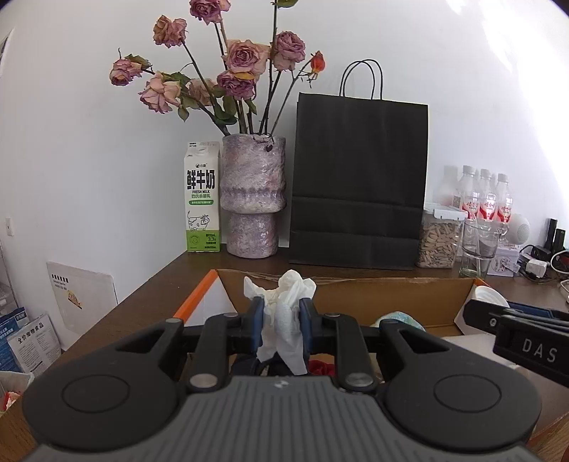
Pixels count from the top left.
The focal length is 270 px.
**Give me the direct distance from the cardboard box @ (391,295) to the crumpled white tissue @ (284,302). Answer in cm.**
Around 19.5 centimetres.

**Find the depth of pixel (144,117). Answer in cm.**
58.2 centimetres from the camera.

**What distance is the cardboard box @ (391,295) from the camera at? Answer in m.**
Around 0.284 metres.

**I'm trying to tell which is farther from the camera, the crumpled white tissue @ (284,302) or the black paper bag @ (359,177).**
The black paper bag lies farther out.

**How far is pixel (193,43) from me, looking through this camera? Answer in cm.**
51.2 centimetres.

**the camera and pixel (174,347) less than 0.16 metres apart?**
yes

